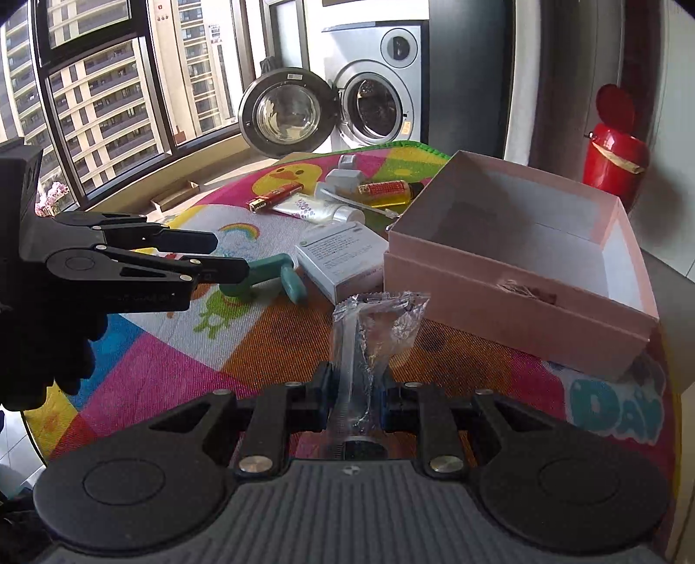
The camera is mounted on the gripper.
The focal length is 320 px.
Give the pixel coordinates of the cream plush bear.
The camera can't see the cream plush bear from here.

